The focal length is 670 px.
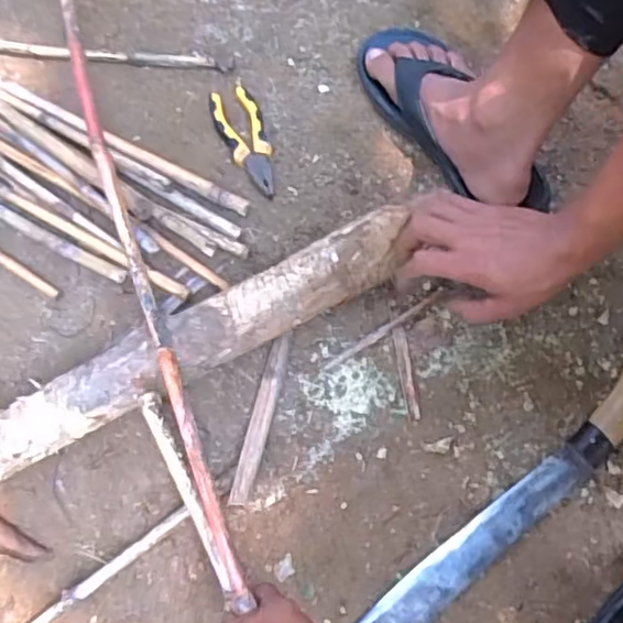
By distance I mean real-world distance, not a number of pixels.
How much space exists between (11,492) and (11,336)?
0.156 m

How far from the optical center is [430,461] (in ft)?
2.115

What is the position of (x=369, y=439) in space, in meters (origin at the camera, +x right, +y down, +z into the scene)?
(0.057, 0.125, 0.653)

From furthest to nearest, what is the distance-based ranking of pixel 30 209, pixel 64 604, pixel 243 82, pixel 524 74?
pixel 243 82 > pixel 30 209 > pixel 64 604 > pixel 524 74

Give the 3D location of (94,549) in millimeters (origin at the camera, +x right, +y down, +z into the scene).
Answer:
(-204, 225, 647)

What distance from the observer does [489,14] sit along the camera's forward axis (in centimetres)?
78.8

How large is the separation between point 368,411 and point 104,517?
0.271m

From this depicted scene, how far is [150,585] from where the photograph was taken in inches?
24.78

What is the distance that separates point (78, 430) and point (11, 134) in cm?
33.1

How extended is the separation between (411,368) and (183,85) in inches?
17.00

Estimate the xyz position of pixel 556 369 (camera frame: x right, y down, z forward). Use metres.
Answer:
(0.248, 0.058, 0.665)

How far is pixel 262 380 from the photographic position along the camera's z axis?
644mm

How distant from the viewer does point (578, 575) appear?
616 millimetres

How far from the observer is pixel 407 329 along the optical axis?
0.672 m

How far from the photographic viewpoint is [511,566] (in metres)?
0.617

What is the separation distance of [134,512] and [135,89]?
48.1 centimetres

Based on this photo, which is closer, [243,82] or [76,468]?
[76,468]

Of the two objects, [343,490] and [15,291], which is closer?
[343,490]

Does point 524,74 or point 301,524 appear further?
point 301,524

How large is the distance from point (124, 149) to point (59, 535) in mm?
393

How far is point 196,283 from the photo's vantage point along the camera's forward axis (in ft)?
2.244

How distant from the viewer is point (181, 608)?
2.053ft

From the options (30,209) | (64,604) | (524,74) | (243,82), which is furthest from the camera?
(243,82)
